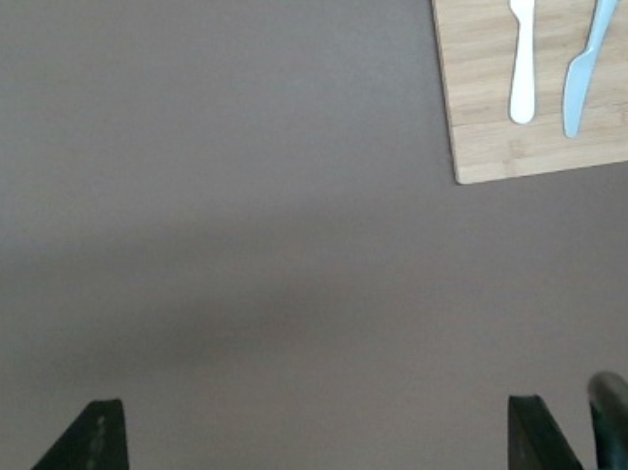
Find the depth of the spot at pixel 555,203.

60 centimeters.

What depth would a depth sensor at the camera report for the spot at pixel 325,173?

61 centimeters.

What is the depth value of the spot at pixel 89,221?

62 centimeters.

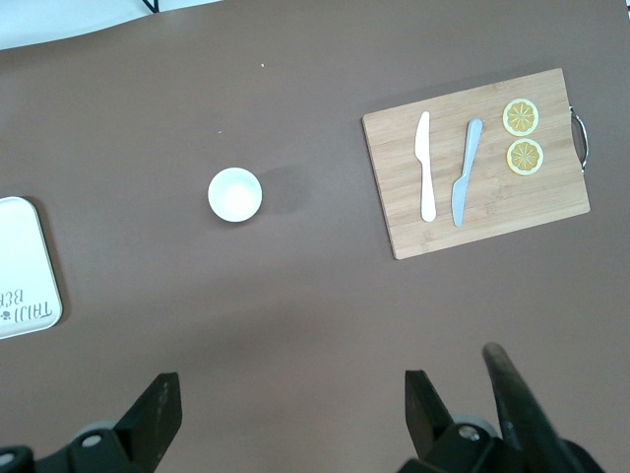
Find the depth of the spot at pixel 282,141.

62 centimeters.

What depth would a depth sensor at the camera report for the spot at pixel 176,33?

60 centimeters.

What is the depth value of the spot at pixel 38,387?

63 centimeters.

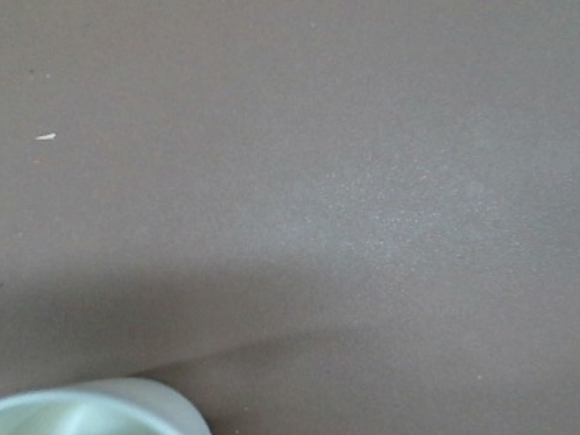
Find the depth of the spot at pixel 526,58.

22 centimeters.

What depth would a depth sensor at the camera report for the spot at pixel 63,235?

21 centimeters.

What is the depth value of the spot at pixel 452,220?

21 centimeters.

